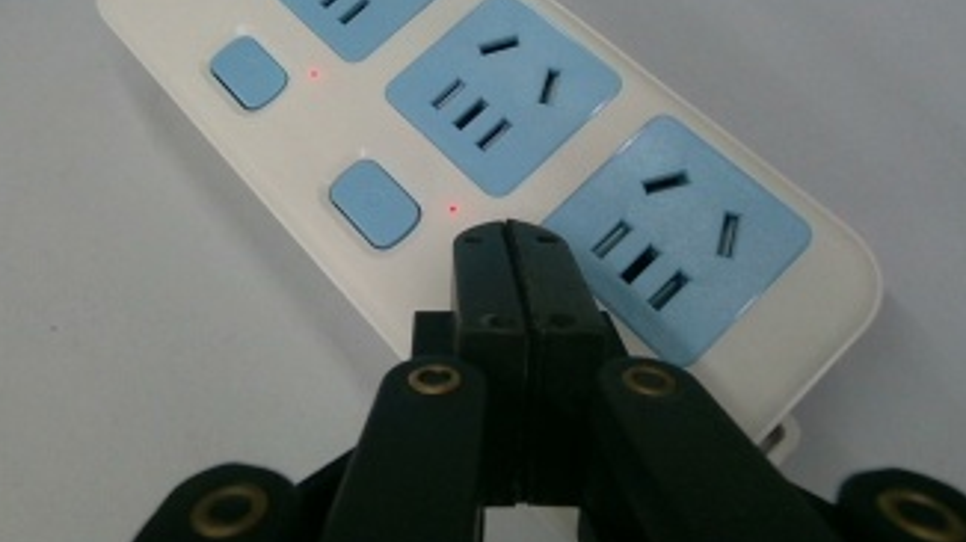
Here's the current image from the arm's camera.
Measured point to point, the blue switch @ (371, 196) and the power strip @ (419, 108) are 0.8 in apart.
The width across the blue switch @ (371, 196) works out to 0.4 in.
Looking through the camera, the blue switch @ (371, 196) is about 4.8 in away.
